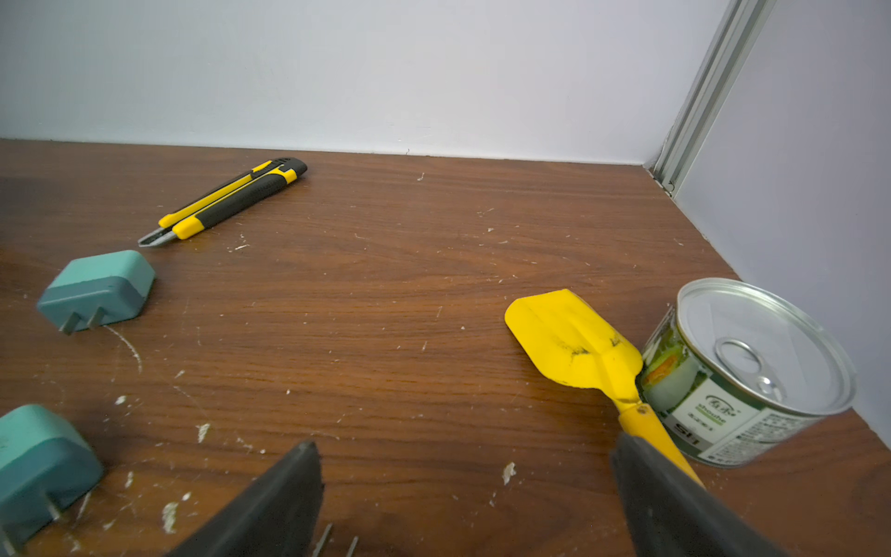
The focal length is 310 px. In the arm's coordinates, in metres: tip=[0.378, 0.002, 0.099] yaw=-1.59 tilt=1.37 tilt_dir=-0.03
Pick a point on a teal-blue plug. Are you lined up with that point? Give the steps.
Teal-blue plug: at (97, 293)
Going straight down, the gripper lands at: (458, 541)
Error right in the image ≈ -0.246 m
Error up in the image ≈ 0.116 m
Image right, in the arm's axes = (cos(yaw), sin(yaw)) = (cos(-1.59), sin(-1.59)) = (-0.019, -1.000)
Image up, in the arm's axes = (-sin(yaw), cos(yaw)) = (1.000, -0.019)
Move = error right × image right + error up × image up = -0.246 × (-0.019, -1.000) + 0.116 × (1.000, -0.019) = (0.121, 0.244) m
Target = tip + move = (0.378, 0.002) + (0.121, 0.244) = (0.499, 0.246) m
Length of the move = √(0.121² + 0.244²) = 0.272 m
Lined up (within 0.02 m)? 0.272 ≥ 0.02, so no
